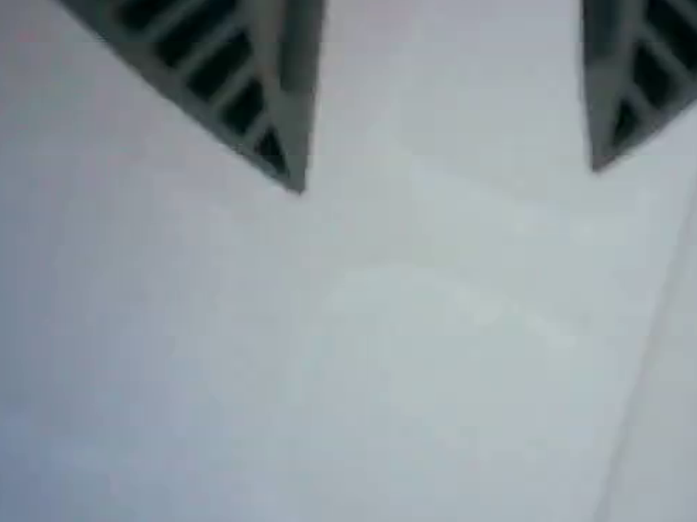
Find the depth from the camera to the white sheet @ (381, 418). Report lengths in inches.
~9.9 inches
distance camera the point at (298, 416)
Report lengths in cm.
~25.0 centimeters
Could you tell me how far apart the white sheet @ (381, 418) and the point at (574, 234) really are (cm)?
~10.4 centimeters
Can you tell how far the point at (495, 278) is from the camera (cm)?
~24.9 centimeters
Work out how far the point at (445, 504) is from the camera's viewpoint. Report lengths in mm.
~259 millimeters
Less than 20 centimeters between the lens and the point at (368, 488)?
no
